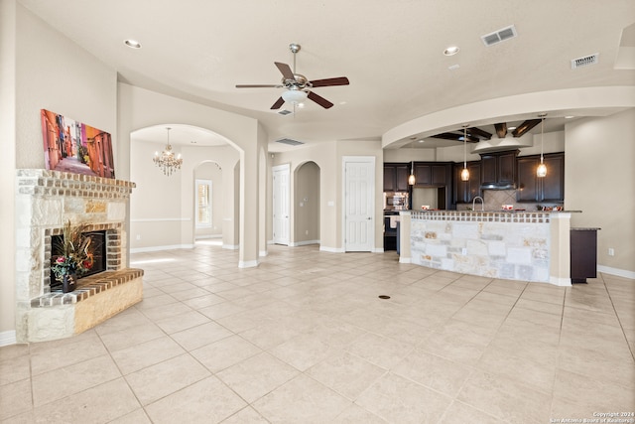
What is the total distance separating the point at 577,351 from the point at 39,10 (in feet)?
19.4

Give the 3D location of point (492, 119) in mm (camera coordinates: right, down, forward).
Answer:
(3129, -1649, 5027)

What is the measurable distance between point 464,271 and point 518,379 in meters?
3.55

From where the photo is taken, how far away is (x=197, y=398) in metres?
1.83

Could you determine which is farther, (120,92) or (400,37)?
(120,92)

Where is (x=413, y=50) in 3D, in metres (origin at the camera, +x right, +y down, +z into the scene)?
(1.15, -1.95, 3.39)

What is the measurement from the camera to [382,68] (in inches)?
150

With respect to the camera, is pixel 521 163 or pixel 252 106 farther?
pixel 521 163

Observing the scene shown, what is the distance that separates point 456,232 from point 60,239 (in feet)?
19.6

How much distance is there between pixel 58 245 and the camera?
2.98 metres

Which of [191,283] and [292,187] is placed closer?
[191,283]

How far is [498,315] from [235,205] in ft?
22.0

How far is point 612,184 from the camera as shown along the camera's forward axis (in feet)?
17.4

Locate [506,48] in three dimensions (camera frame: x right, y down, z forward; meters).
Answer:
(2.25, -1.95, 3.34)

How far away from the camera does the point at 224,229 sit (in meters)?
8.66

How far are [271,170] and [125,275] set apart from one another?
6769 mm

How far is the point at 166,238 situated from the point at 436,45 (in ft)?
27.0

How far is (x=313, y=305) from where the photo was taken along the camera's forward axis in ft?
11.8

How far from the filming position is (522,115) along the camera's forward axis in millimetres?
4828

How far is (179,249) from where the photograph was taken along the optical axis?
8.39 metres

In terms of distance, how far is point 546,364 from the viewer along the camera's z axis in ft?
7.29

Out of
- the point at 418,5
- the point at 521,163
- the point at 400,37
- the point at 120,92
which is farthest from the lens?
the point at 521,163

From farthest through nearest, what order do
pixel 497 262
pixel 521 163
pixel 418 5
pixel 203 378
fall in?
pixel 521 163, pixel 497 262, pixel 418 5, pixel 203 378
